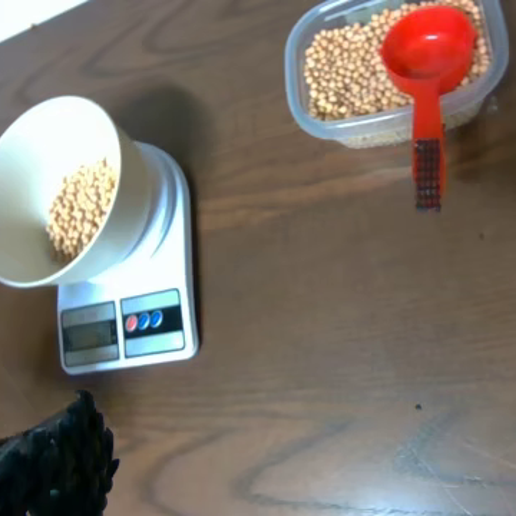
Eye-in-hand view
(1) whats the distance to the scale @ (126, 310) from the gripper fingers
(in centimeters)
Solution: 38.0 centimetres.
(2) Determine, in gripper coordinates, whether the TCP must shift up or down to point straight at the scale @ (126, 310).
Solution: Down.
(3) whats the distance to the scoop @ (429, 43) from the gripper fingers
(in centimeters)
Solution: 32.5 centimetres.
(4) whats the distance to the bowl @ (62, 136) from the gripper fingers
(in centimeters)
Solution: 44.7 centimetres.
